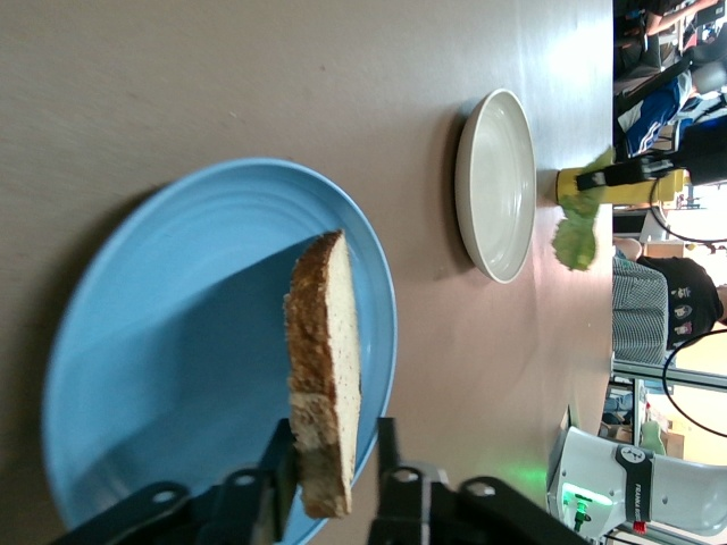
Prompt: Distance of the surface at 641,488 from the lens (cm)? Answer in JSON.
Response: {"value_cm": 74.9}

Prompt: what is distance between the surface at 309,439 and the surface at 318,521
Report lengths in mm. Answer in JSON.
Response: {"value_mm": 123}

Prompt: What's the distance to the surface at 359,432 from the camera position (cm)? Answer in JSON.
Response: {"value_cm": 28.9}

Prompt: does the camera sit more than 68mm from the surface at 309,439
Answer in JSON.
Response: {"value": true}

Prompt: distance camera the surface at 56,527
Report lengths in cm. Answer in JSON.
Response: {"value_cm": 16.6}

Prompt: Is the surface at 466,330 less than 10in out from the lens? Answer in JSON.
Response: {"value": false}

